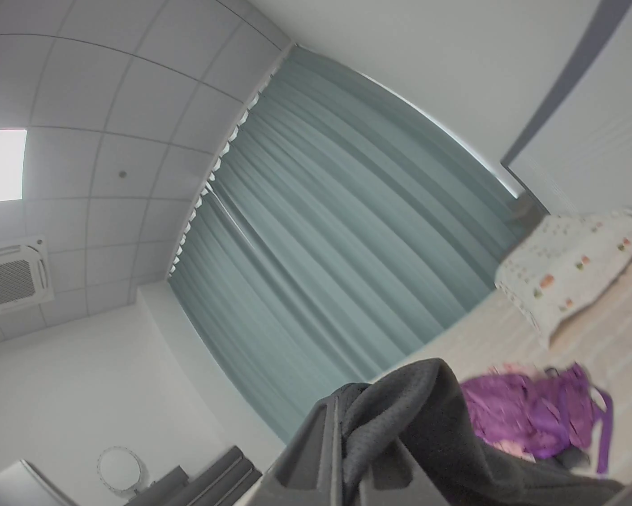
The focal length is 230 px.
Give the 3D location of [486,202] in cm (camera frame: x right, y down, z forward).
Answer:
(104.5, -34.0, 121.3)

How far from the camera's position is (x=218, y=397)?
92.17 inches

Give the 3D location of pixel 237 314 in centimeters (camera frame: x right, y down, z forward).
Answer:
(-83.6, 63.1, 235.2)

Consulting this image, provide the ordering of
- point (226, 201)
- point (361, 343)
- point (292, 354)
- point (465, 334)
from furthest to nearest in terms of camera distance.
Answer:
point (226, 201) → point (292, 354) → point (361, 343) → point (465, 334)

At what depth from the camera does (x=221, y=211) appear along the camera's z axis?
2.35m

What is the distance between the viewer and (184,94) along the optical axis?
5.250ft

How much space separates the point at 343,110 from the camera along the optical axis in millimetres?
1629

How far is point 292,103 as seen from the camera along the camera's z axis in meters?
1.85

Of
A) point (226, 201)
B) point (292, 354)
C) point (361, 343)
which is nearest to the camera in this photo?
point (361, 343)

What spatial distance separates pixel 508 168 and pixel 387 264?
0.94 m

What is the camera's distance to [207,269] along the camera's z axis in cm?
255.9

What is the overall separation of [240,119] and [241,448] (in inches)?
137.54

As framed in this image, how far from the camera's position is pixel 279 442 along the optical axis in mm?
2277

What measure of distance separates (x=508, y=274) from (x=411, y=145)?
1.05 metres

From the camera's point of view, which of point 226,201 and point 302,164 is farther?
point 226,201

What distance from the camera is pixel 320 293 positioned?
1.83 m

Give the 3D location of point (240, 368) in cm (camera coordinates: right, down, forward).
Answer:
(-91.5, 132.3, 246.5)

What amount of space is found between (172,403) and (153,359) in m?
0.62

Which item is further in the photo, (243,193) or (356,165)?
(243,193)

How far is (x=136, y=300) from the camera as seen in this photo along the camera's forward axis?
111.24 inches

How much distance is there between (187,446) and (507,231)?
3611 mm

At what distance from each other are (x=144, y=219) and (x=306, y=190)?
180.4cm

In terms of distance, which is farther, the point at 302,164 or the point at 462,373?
the point at 302,164
